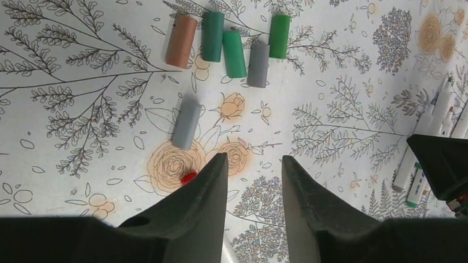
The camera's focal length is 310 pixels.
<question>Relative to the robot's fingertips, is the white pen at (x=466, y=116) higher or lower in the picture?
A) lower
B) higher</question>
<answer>B) higher</answer>
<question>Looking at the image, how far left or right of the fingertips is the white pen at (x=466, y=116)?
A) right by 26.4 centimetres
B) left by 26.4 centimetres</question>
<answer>A) right by 26.4 centimetres</answer>
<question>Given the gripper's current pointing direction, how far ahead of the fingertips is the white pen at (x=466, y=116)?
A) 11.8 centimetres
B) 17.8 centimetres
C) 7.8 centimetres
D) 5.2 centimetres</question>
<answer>B) 17.8 centimetres</answer>
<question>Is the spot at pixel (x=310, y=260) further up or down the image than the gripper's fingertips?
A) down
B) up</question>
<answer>A) down</answer>
